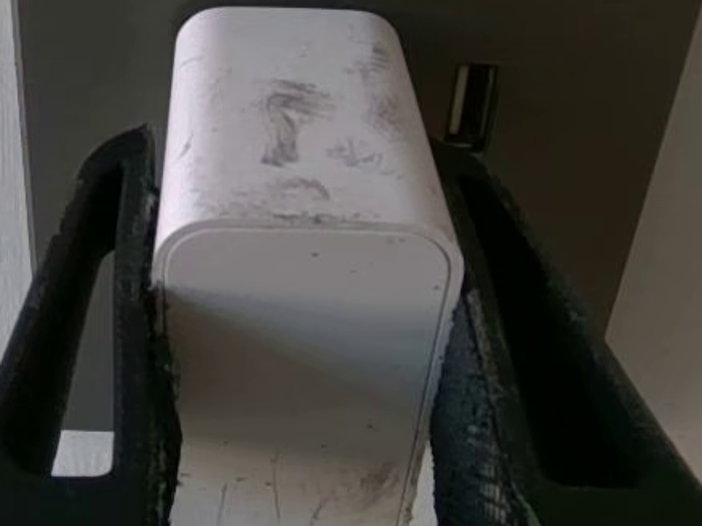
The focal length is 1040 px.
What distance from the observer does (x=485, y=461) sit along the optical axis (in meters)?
0.091

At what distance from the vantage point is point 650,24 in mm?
139

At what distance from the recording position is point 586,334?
10.0cm

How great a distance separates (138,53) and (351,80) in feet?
0.106

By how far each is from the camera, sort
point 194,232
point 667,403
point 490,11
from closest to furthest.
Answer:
point 194,232, point 490,11, point 667,403

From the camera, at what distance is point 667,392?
18.3 cm

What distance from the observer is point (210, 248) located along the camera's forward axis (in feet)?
0.323

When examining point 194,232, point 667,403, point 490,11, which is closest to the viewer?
point 194,232

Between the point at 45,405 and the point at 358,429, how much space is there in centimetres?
3.7

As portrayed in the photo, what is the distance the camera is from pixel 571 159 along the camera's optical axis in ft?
0.489

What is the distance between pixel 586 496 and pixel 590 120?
2.94 inches

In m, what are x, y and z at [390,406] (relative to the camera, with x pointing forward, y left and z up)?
(0.112, -0.004, -0.015)

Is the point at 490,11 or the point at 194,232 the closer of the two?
the point at 194,232

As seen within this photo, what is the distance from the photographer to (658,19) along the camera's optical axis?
0.139 metres

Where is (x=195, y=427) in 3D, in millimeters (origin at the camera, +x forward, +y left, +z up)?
(111, 17, -18)

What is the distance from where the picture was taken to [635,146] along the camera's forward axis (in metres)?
0.149

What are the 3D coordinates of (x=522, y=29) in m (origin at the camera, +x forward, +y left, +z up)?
(0.137, -0.021, 0.030)

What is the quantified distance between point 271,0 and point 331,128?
0.029m

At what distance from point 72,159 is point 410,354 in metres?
0.061

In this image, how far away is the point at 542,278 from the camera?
10.8 cm

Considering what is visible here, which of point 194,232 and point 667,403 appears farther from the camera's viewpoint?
point 667,403

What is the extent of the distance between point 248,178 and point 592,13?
0.058m
